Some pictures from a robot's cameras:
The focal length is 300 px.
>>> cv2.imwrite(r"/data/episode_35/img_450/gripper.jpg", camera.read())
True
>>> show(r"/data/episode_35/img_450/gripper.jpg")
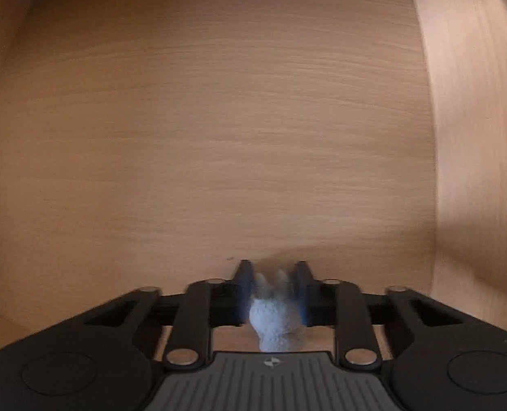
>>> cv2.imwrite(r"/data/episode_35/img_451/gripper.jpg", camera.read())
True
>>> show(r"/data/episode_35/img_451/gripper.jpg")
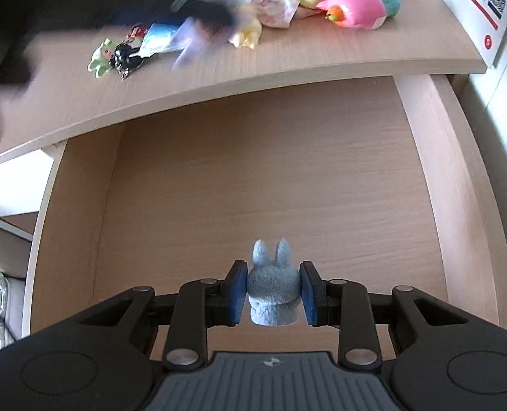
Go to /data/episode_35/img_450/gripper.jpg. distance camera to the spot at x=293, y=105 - 5.5 inches
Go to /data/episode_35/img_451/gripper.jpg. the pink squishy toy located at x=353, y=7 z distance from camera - 7.7 inches
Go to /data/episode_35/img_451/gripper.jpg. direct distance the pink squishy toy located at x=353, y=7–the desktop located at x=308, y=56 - 2.3 inches
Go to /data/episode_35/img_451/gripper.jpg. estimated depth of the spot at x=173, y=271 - 12.8 inches
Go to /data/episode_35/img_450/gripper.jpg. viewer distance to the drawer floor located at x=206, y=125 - 5.6 inches
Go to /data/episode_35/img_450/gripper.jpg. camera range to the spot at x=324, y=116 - 5.5 inches
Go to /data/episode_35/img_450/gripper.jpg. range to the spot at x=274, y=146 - 5.5 inches
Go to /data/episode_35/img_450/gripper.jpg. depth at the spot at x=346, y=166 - 5.5 inches
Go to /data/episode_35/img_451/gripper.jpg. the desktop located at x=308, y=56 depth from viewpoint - 8.8 inches
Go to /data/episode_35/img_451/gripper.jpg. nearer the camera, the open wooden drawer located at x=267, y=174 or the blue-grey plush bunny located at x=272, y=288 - the blue-grey plush bunny
